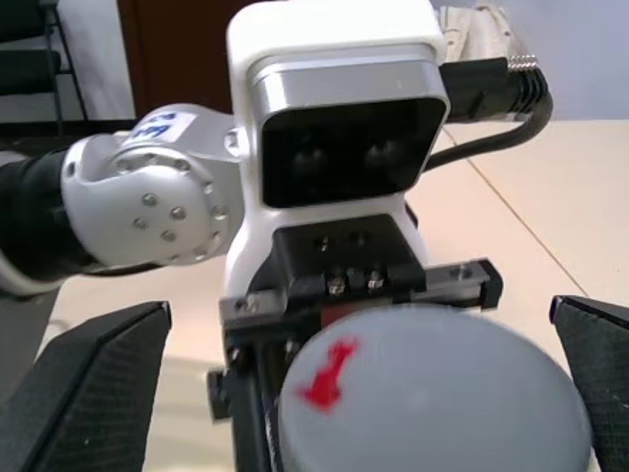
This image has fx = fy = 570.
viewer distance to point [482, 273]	0.14 m
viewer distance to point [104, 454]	0.07 m
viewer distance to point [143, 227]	0.23 m
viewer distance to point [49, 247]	0.23 m
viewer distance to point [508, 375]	0.09 m
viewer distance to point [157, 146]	0.22 m
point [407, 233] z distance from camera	0.16 m
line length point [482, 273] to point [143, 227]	0.14 m
